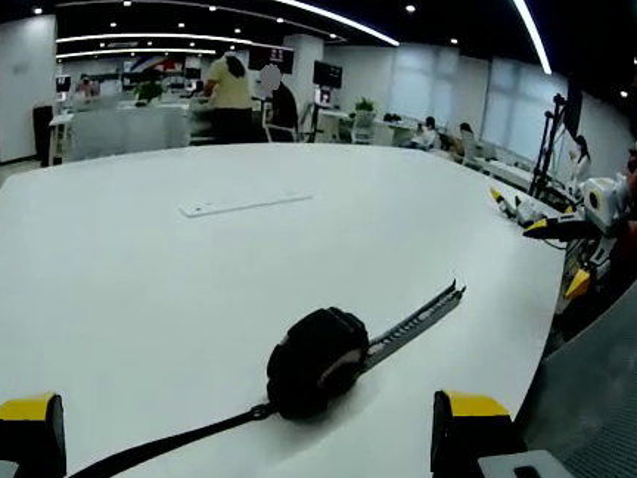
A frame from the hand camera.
quick check: the spot at (494,108) or the spot at (64,270) closer to cam?
The spot at (64,270).
Ranking the spot at (81,466) and the spot at (84,291) by distance from the camera, which comes out farther?
The spot at (84,291).
Which is farther from the spot the photo was taken from, the spot at (423,235) or the spot at (323,472)?
The spot at (423,235).
Report the point-to-point distance between the spot at (494,108) and the spot at (81,466).
251.9 inches.
What is the distance between the camera and the spot at (471,340)?
13.5 inches.
What is the direct line distance between the spot at (323,472) and the spot at (471,340)?
9.7 inches.
